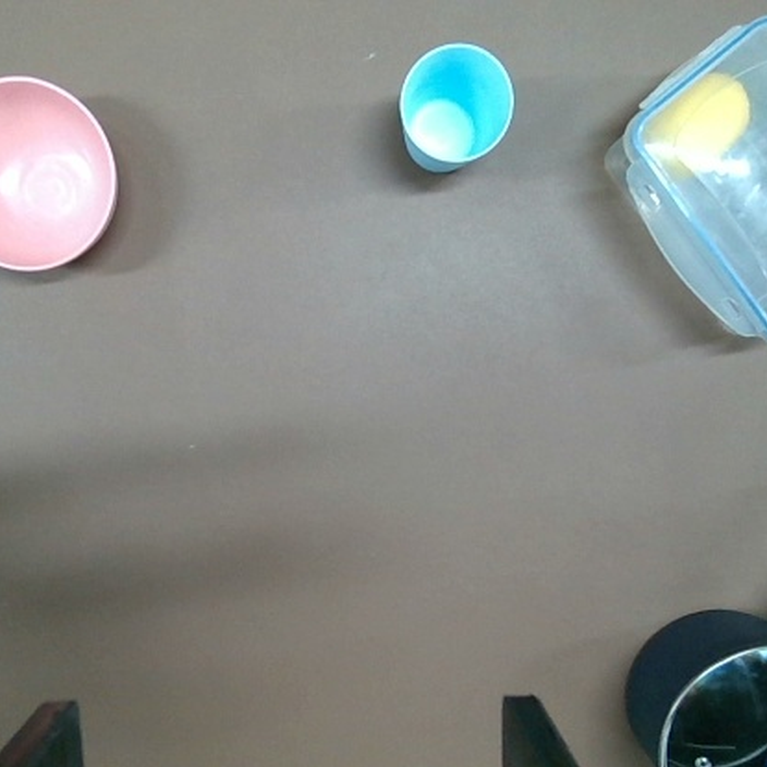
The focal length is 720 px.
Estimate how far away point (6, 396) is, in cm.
60.0
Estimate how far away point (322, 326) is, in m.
0.59
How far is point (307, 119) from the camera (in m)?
0.56
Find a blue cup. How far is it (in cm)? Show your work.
Position in the image: (459, 93)
Endpoints: (427, 52), (479, 157)
Size in pixels = √((479 - 427)² + (157 - 52)²) = 117 px
Real size ≈ 8.2 cm
Depth = focal length · real size / size in pixels = 720 · 8.2 / 117 = 50.5 cm
